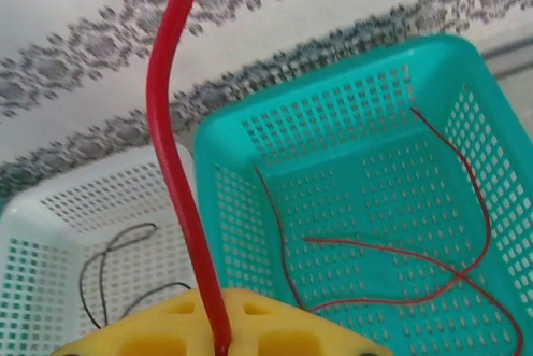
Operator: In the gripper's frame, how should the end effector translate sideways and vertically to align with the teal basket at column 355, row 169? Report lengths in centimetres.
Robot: It's 15.2 cm right and 14.1 cm down in the gripper's frame.
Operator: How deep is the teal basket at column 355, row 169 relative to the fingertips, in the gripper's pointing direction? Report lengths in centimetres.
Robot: 32.5 cm in the pointing direction.
